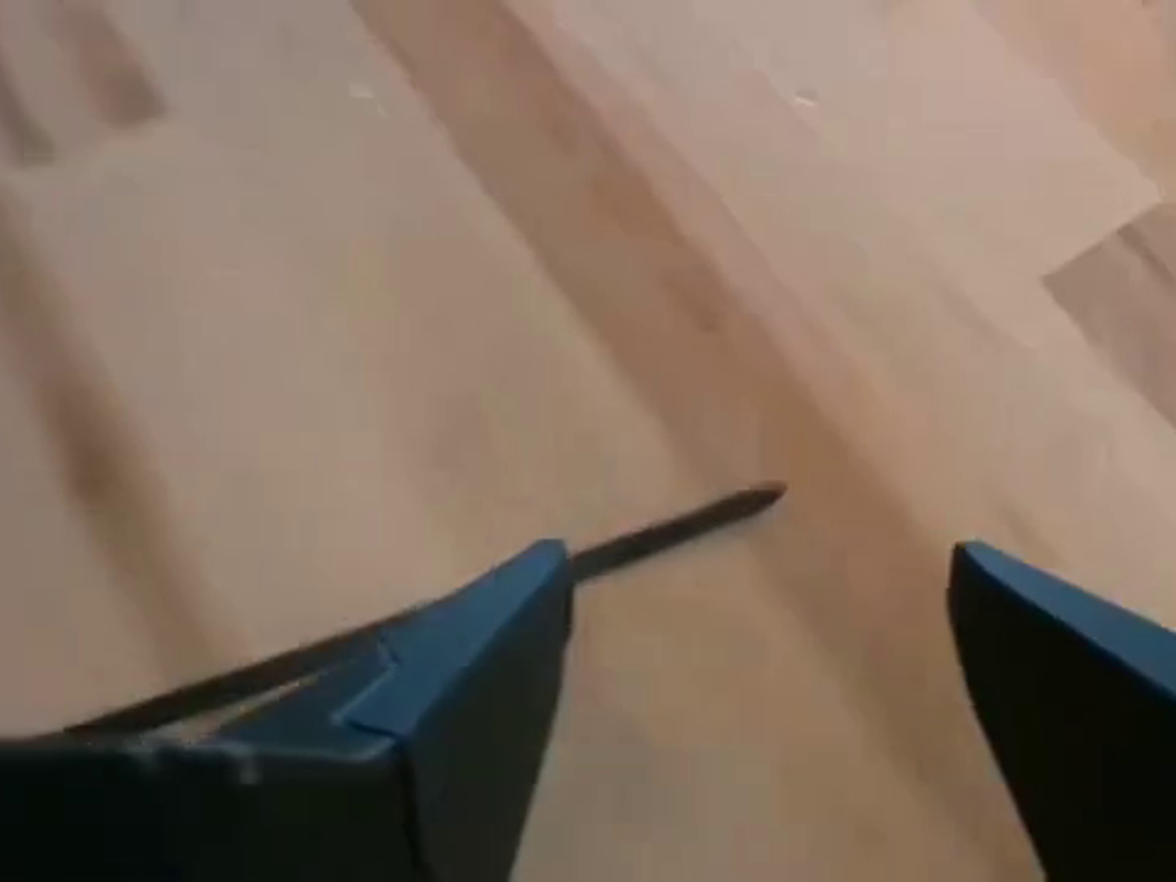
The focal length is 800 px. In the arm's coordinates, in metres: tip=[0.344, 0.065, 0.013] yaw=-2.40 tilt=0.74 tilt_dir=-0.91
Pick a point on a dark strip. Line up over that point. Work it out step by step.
Dark strip: pixel (628, 550)
Where the gripper would land: (738, 614)
Offset right in the picture ≈ -0.019 m
Offset up in the picture ≈ 0.010 m
Picture right, in the arm's axes = (cos(yaw), sin(yaw)) = (cos(-2.40), sin(-2.40)) = (-0.737, -0.675)
Picture up, in the arm's axes = (-sin(yaw), cos(yaw)) = (0.675, -0.737)
Move = offset right × picture right + offset up × picture up = -0.019 × (-0.737, -0.675) + 0.010 × (0.675, -0.737) = (0.021, 0.005) m
Target = tip + move = (0.344, 0.065) + (0.021, 0.005) = (0.365, 0.070) m
Distance to move = √(0.021² + 0.005²) = 0.022 m
Lined up before moving (within 0.02 m)? 0.022 ≥ 0.02, so no
